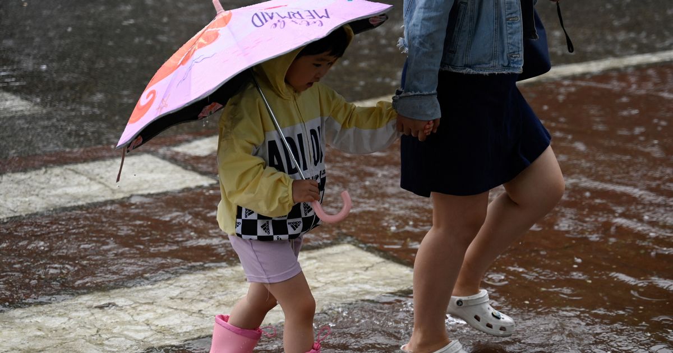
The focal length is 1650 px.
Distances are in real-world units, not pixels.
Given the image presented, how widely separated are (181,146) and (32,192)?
6.50ft

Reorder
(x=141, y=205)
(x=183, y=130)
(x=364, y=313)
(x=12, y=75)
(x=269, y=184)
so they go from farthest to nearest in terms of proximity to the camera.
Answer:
(x=12, y=75) → (x=183, y=130) → (x=141, y=205) → (x=364, y=313) → (x=269, y=184)

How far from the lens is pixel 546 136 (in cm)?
575

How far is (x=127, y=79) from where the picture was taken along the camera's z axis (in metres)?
14.1

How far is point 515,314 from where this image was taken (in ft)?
21.7

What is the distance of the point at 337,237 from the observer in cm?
824

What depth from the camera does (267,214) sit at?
4715mm

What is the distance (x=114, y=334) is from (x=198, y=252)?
1692 mm

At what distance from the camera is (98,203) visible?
9.02 metres

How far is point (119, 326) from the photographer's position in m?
6.29

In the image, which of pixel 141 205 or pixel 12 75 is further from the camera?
pixel 12 75

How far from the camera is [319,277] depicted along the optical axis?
23.9ft

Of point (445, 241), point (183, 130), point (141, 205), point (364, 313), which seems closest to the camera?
point (445, 241)

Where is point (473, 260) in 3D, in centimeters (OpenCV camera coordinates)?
(51, 31, 615)

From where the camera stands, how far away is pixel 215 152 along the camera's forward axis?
1095 centimetres

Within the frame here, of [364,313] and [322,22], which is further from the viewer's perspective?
[364,313]

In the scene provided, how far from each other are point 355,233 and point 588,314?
2.02 m

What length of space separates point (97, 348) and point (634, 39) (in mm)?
13881

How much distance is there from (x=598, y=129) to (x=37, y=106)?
13.9 ft

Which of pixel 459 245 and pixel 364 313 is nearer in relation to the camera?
pixel 459 245

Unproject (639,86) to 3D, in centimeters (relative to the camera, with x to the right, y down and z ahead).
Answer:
(267, -79, 1449)

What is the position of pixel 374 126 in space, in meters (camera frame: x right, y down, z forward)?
(0.12, -0.17, 5.43)

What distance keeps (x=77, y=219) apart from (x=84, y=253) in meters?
0.85
